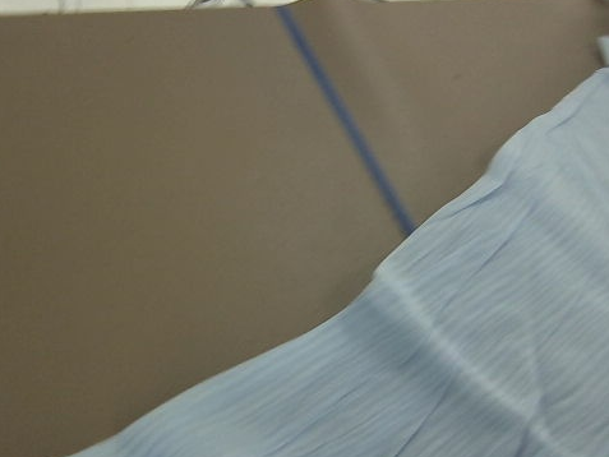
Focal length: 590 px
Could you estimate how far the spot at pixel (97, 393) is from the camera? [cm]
About 26.8 cm from the camera.
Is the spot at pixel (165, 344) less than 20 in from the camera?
yes
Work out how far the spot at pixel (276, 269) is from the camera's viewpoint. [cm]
33.4 cm or so.
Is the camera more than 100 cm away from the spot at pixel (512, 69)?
no
